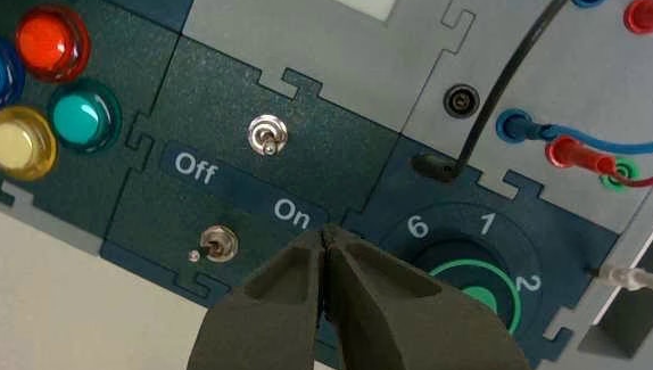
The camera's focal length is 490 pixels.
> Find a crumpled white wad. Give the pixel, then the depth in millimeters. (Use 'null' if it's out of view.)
null
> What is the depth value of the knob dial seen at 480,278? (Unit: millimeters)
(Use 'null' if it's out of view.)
194
